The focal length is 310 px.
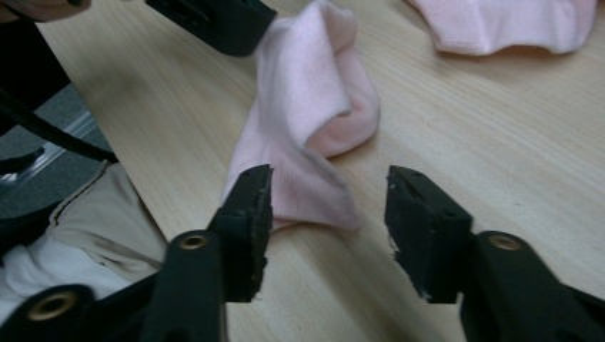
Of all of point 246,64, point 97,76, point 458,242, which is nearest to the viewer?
point 458,242

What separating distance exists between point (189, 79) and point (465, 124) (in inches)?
6.20

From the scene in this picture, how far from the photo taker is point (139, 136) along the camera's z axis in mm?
182

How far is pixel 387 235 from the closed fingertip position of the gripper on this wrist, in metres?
0.034

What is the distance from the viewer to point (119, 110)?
0.196 meters

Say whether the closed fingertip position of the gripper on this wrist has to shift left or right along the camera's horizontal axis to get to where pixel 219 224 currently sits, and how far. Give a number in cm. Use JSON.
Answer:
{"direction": "left", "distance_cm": 2.7}

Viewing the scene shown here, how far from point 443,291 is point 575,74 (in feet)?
0.411

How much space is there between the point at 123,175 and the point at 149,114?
7.1 cm

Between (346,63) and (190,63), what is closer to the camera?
(346,63)

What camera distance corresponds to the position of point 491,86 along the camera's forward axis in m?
0.139

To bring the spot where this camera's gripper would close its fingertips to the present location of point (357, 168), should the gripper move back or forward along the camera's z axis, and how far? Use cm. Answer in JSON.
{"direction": "forward", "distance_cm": 2.6}

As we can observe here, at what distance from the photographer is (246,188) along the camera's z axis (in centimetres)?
8.2

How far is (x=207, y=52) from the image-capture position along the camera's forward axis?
7.82 inches

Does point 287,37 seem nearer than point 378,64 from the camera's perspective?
Yes

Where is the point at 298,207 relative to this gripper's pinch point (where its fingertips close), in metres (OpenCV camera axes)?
(-0.010, 0.009, 0.016)

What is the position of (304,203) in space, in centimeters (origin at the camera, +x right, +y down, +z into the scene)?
(0.1, 1.3, 12.7)

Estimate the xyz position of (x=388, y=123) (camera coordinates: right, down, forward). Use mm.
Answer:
(40, -22, 144)

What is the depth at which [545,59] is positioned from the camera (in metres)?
0.138

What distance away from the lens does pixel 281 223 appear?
13.5cm

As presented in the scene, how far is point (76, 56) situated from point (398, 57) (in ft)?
0.779

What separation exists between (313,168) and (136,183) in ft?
0.345

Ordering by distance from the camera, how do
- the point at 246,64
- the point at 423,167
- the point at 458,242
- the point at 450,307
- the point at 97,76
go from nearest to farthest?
the point at 458,242, the point at 450,307, the point at 423,167, the point at 246,64, the point at 97,76

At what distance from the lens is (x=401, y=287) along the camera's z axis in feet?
0.376

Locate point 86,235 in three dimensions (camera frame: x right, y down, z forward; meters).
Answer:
(-0.153, 0.046, 0.218)

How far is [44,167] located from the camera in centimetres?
89.9
